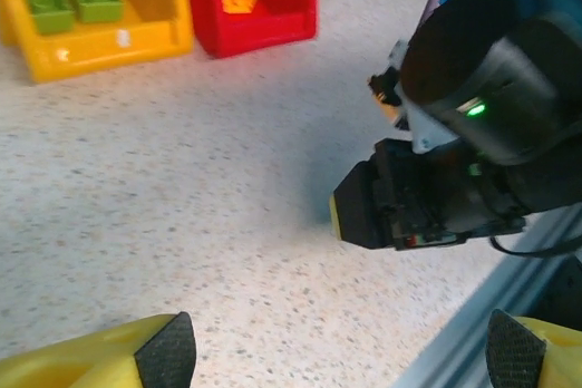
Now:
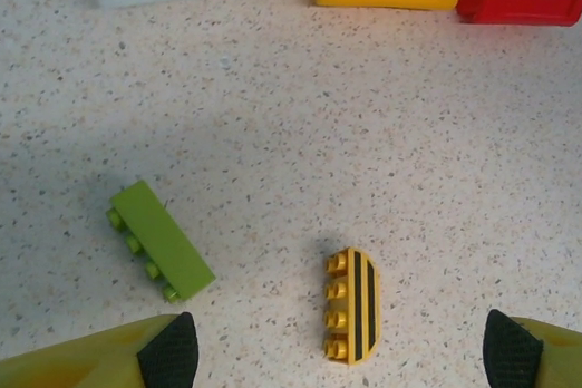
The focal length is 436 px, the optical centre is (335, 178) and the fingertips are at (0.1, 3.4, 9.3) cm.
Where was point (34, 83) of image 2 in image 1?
out of view
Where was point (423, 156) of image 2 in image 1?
[201, 200]
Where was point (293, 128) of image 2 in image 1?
[46, 219]
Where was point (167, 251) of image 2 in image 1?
out of view
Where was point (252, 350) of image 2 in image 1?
out of view
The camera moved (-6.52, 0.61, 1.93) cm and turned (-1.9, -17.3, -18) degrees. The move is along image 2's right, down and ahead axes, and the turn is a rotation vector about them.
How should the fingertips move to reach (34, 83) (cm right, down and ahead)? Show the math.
Same point in image 1: out of view, so can't triangulate
Depth by eye: about 24.6 cm
Right of the camera: about -17.3 cm
Down from the camera: about -5.5 cm
Offset = (right, down, depth) - fingertips = (-17.3, -5.5, 24.6) - (0.1, 3.4, 9.3) = (-17.4, -8.9, 15.3) cm
Between the fingers? no
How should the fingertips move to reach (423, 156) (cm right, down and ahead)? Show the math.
Same point in image 1: (201, 200)
Lens distortion: small
Corrected for the turn = (201, 200) rotated by (1.9, 17.3, 18) degrees = (337, 164)
Shift in x = 337 - 423 = -86 px
Pixels from centre = 337 - 335 = 2 px
Depth = (focal length * move right - pixels from centre * move ahead) / shift = (436 * (-6.52) - 2 * 1.93) / (-86) = (-2842.72 - 3.86) / (-86) = -2846.58 / (-86) = 33.1 cm
Right of the camera = (x - centre x) * depth / focal length = (423 - 335) * 33.1 / 436 = 6.7 cm
Down from the camera = (y - centre y) * depth / focal length = (156 - 178) * 33.1 / 436 = -1.7 cm
Offset = (right, down, depth) - fingertips = (6.7, -1.7, 33.1) - (0.1, 3.4, 9.3) = (6.6, -5.1, 23.8) cm
Between the fingers? no
